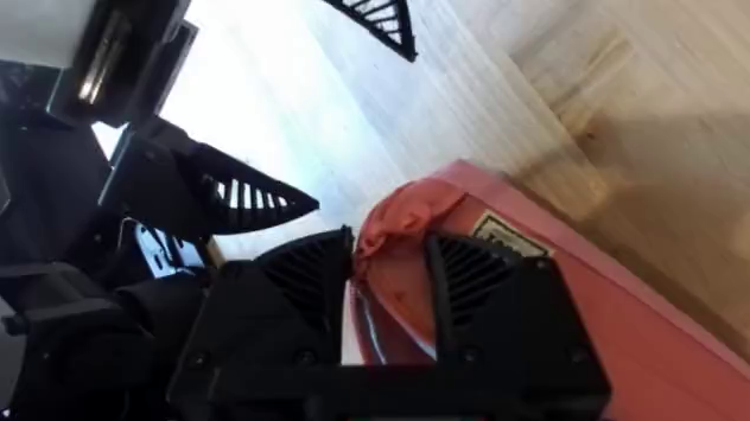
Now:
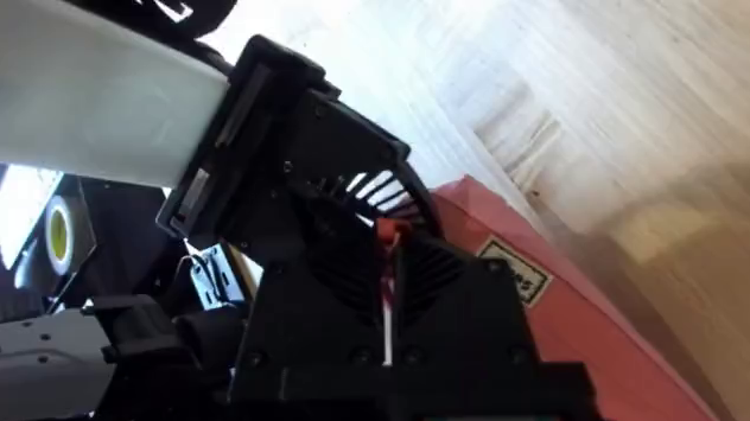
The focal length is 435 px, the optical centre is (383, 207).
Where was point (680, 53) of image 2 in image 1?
out of view
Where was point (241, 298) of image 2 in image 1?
[200, 263]
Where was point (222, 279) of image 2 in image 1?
[175, 241]
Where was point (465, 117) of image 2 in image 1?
[500, 39]
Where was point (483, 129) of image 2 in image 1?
[522, 52]
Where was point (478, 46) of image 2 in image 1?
out of view
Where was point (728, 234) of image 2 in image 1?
out of view
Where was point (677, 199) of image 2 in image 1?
out of view
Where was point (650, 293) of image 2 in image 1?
[738, 264]
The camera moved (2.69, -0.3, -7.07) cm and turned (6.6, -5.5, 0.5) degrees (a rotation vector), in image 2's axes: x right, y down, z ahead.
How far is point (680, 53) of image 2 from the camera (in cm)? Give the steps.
Same point in image 1: out of view, so can't triangulate
Depth ≈ 23.9 cm
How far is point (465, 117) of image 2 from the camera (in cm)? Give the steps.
Same point in image 1: (500, 39)
Lens distortion: small
Without the rotation = (500, 39) rotated by (-6.6, 5.5, -0.5) degrees = (540, 89)
Disparity in x = 540 - 465 = 75 px
Pixels from centre = 540 - 383 = 157 px
Depth = (focal length * move right - pixels from centre * move ahead) / disparity = (435 * 2.69 - 157 * (-7.07)) / 75 = (1170.15 - (-1109.99)) / 75 = 2280.14 / 75 = 30.4 cm
